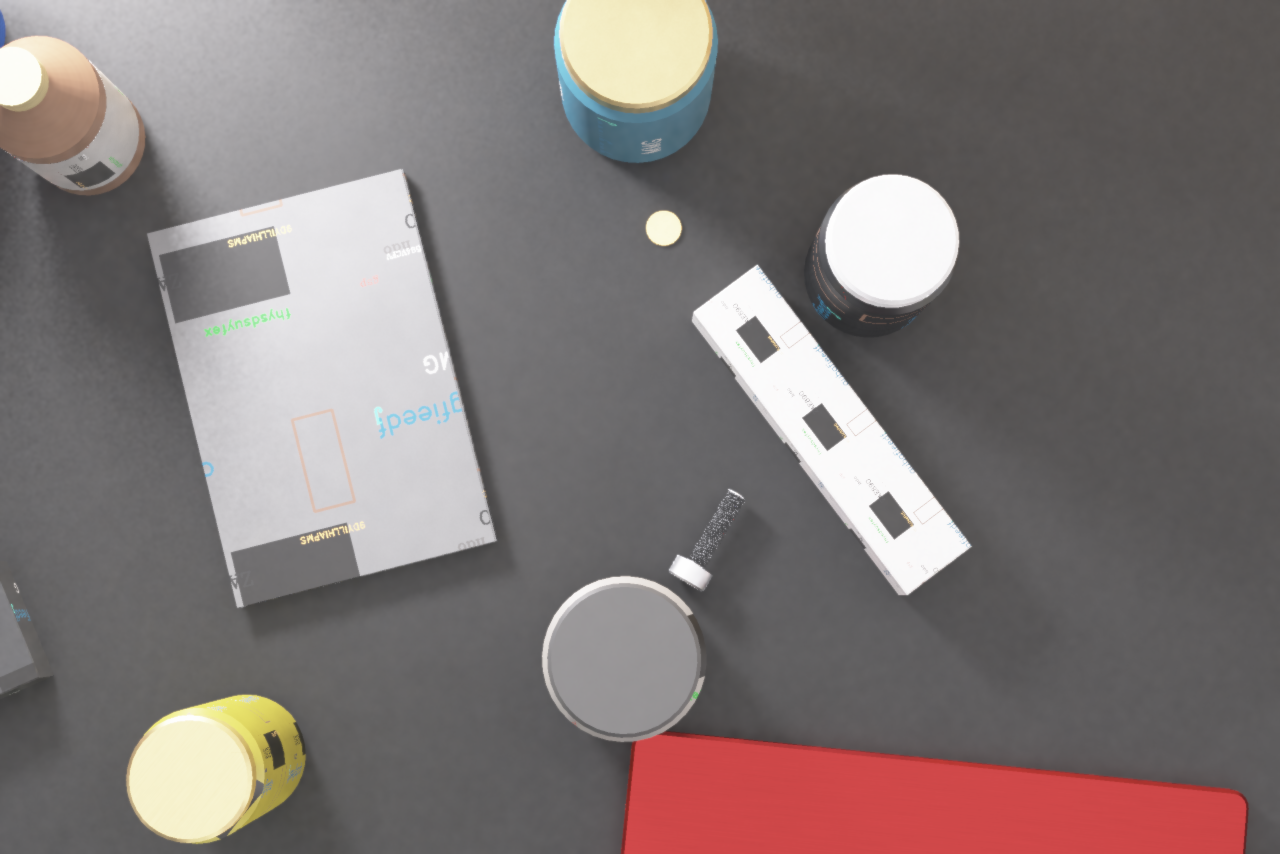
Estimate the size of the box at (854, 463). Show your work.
True size ≈ 19.4 cm
Edge pixels: (723, 290), (936, 572)
Apparent size = √((936 - 723)² + (572 - 290)²) = 353 px
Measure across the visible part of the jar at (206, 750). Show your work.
True size ≈ 6.6 cm
Edge pixels: (186, 709), (244, 825)
Apparent size = √((244 - 186)² + (825 - 709)²) = 130 px
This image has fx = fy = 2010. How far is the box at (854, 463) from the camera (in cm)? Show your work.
Distance = focal length · true size / apparent size = 2010 · 19.4 / 353 = 110.5 cm
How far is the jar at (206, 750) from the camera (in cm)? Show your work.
Distance = focal length · true size / apparent size = 2010 · 6.6 / 130 = 102.0 cm
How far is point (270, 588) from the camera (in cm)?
112.1
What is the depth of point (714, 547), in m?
1.123
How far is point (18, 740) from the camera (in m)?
1.126
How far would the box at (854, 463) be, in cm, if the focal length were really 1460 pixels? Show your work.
Distance = focal length · true size / apparent size = 1460 · 19.4 / 353 = 80.2 cm
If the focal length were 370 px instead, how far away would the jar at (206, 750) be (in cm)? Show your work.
Distance = focal length · true size / apparent size = 370 · 6.6 / 130 = 18.8 cm
